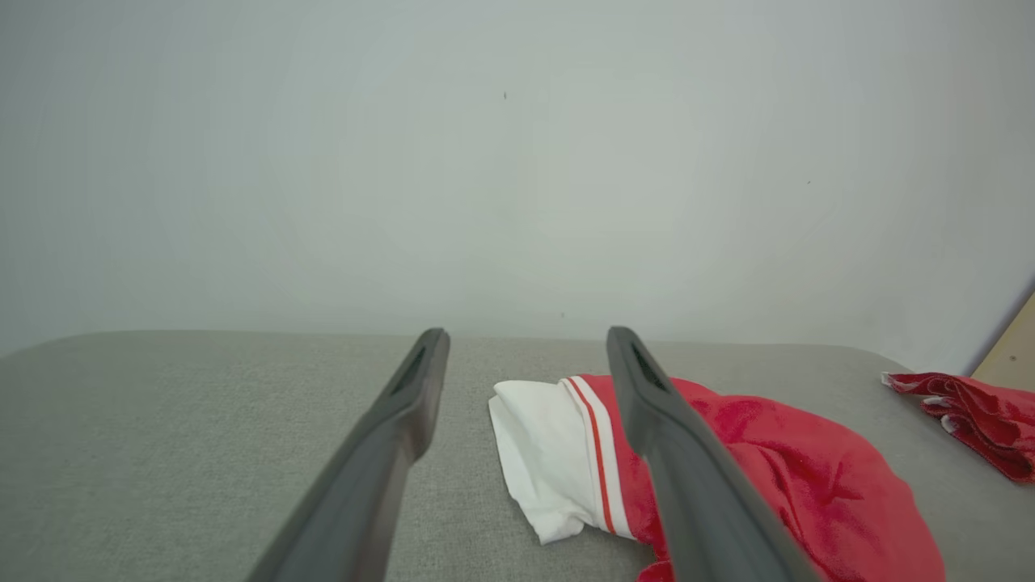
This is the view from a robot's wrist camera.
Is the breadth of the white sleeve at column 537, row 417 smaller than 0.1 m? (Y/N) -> Y.
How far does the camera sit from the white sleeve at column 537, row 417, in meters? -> About 0.273 m.
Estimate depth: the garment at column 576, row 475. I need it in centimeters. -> About 23.4 cm.
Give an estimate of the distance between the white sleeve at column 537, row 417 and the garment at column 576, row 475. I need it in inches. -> About 2.0 in.
